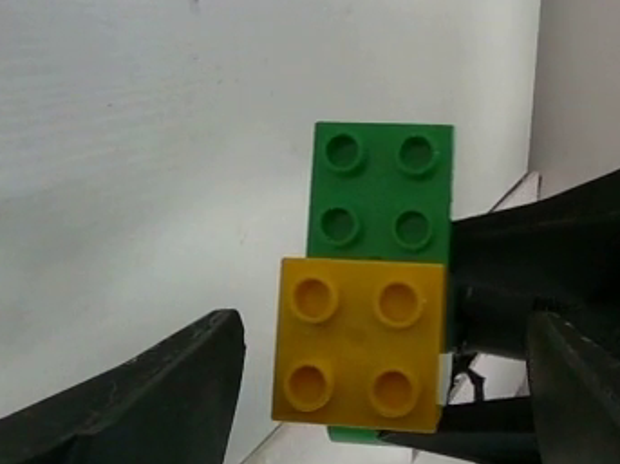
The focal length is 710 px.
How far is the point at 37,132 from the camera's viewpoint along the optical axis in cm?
18.6

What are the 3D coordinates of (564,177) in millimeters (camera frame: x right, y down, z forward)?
(288, -62, 768)

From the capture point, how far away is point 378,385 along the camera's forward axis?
0.13 m

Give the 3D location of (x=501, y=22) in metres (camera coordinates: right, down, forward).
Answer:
(0.157, -0.171, 0.563)

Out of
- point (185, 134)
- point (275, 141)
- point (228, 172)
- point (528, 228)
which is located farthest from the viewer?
point (275, 141)

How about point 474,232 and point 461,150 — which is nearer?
point 474,232

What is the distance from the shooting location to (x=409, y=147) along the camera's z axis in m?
0.15

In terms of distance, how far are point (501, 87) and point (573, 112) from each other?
0.19m

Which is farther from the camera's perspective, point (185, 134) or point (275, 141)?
point (275, 141)

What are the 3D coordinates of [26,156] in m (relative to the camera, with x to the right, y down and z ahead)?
(-0.068, -0.018, 0.184)

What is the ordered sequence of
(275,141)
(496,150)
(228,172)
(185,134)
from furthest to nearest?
(496,150) → (275,141) → (228,172) → (185,134)

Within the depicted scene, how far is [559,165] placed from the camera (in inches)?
30.17

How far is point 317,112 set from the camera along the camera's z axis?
310 mm

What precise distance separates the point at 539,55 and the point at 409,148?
655mm

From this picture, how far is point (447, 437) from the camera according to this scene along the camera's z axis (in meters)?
0.16

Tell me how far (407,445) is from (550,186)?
67.4cm

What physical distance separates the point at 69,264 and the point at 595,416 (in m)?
0.15

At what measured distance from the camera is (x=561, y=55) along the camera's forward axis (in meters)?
0.73

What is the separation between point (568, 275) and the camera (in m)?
0.19

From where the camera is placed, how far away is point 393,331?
13.2 cm

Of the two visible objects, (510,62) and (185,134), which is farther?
(510,62)

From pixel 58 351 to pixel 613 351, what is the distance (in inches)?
6.12

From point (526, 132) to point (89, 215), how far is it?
595mm
